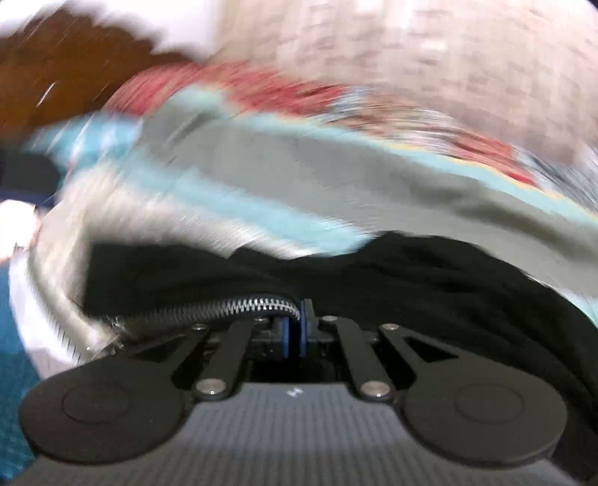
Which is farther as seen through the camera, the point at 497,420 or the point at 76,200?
the point at 76,200

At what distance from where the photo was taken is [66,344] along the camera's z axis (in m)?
0.181

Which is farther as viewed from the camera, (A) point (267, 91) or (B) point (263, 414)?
(A) point (267, 91)

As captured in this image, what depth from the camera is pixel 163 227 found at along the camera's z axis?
0.385 m

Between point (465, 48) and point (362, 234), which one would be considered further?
point (465, 48)

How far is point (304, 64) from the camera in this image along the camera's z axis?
1.135 meters

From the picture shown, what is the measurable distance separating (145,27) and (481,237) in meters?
1.410

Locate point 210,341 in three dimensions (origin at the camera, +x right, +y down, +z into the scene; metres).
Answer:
(-0.026, 0.031, 0.081)

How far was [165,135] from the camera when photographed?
66.6 cm

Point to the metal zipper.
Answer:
(231, 308)

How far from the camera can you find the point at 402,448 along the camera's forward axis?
37 mm

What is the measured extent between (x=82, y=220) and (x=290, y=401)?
0.506 m

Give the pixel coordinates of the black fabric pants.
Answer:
(373, 277)

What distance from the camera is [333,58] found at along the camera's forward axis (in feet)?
3.490

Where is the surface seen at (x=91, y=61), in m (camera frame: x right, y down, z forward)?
(-0.698, -0.619, 0.630)

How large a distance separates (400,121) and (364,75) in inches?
15.63

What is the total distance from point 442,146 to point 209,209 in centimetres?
62.6

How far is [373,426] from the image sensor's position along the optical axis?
4.4cm

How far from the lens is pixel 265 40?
113.5cm
